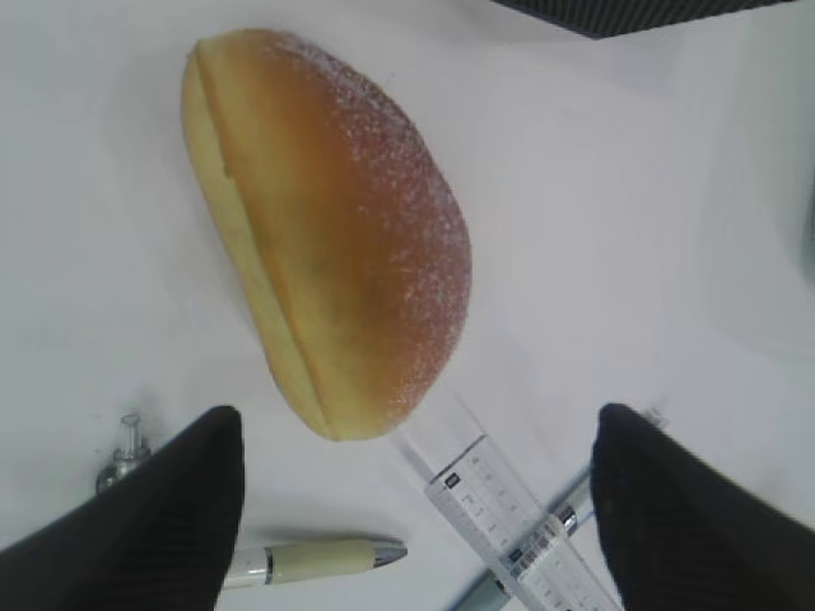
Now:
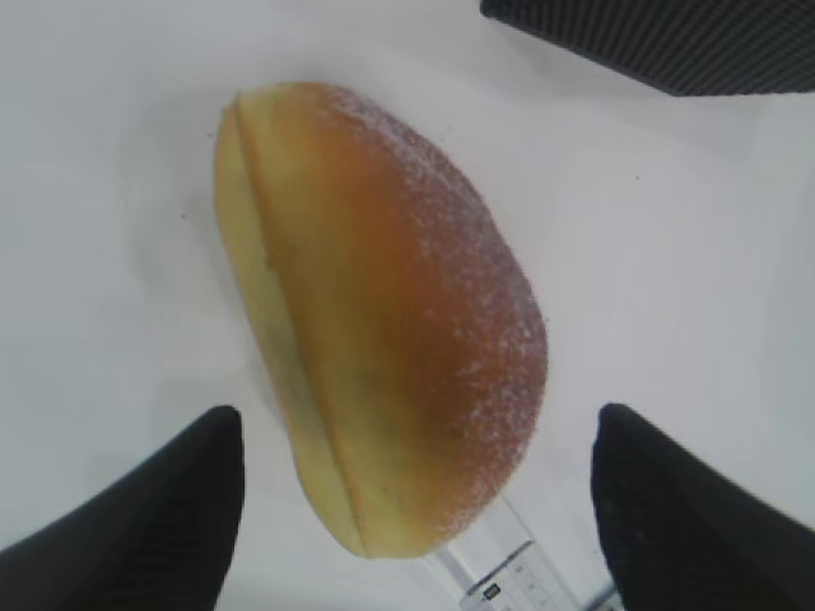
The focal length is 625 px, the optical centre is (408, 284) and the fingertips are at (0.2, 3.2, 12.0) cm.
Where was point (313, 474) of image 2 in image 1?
[278, 357]
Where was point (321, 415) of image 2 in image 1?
[279, 300]
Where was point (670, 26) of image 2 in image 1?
out of view
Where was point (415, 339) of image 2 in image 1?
[350, 229]
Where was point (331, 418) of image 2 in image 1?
[288, 302]
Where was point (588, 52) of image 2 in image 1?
[509, 1]
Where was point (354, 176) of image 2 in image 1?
[293, 97]
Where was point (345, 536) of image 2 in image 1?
[311, 415]
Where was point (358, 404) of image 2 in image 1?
[308, 287]
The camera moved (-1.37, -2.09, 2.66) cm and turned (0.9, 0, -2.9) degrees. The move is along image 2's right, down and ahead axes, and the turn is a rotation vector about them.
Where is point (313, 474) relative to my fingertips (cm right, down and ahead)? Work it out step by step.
Same point in image 1: (278, 357)
Lens distortion: small
With the camera's turn undone = (278, 357) rotated by (-0.9, 0, 2.9) degrees = (274, 360)
Parallax in y = 360 - 474 = -114 px
Pixels from centre = 360 - 284 = 76 px
Depth = (focal length * move down - pixels from centre * move ahead) / parallax = (625 * (-2.09) - 76 * 2.66) / (-114) = (-1306.25 - 202.16) / (-114) = -1508.41 / (-114) = 13.2 cm
Right of the camera = (x - centre x) * depth / focal length = (313 - 408) * 13.2 / 625 = -2.0 cm
Down from the camera = (y - centre y) * depth / focal length = (474 - 284) * 13.2 / 625 = 4.0 cm
From the fingertips = (right, down, depth) - fingertips = (-2.0, 4.0, 13.2) - (0.2, 3.2, 12.0) = (-2.2, 0.8, 1.2) cm
Between the fingers? maybe
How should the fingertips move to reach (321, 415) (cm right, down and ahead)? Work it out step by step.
Same point in image 1: (279, 300)
Lens distortion: small
With the camera's turn undone = (279, 300) rotated by (-0.9, 0, 2.9) degrees = (278, 303)
Parallax in y = 303 - 415 = -112 px
Pixels from centre = 303 - 284 = 19 px
Depth = (focal length * move down - pixels from centre * move ahead) / parallax = (625 * (-2.09) - 19 * 2.66) / (-112) = (-1306.25 - 50.54) / (-112) = -1356.79 / (-112) = 12.1 cm
Right of the camera = (x - centre x) * depth / focal length = (321 - 408) * 12.1 / 625 = -1.7 cm
Down from the camera = (y - centre y) * depth / focal length = (415 - 284) * 12.1 / 625 = 2.5 cm
From the fingertips = (right, down, depth) - fingertips = (-1.7, 2.5, 12.1) - (0.2, 3.2, 12.0) = (-1.9, -0.7, 0.1) cm
Between the fingers? yes
